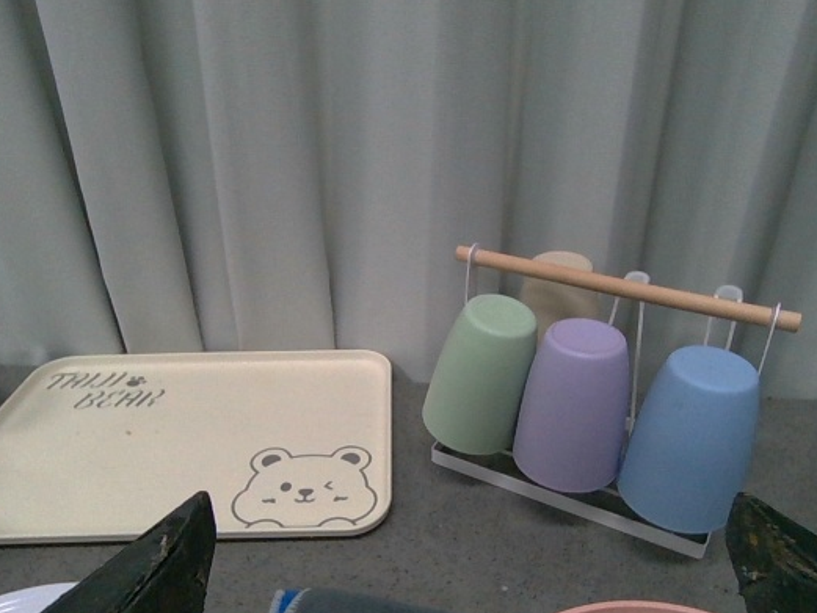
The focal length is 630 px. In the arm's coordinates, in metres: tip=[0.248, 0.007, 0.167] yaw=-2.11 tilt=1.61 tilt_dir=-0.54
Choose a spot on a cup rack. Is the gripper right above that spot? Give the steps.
Cup rack: at (626, 284)
Spot straight below the gripper: below the picture
Offset right in the picture ≈ 0.154 m
Offset up in the picture ≈ 0.370 m
Picture right, in the arm's axes = (cos(yaw), sin(yaw)) = (cos(-2.11), sin(-2.11)) = (-0.513, -0.858)
Picture up, in the arm's axes = (-sin(yaw), cos(yaw)) = (0.858, -0.513)
Move = offset right × picture right + offset up × picture up = 0.154 × (-0.513, -0.858) + 0.370 × (0.858, -0.513) = (0.238, -0.322) m
New position = tip + move = (0.248, 0.007) + (0.238, -0.322) = (0.486, -0.315) m
Length of the move = √(0.238² + (-0.322)²) = 0.400 m
Lined up (within 0.02 m)? 0.400 ≥ 0.02, so no
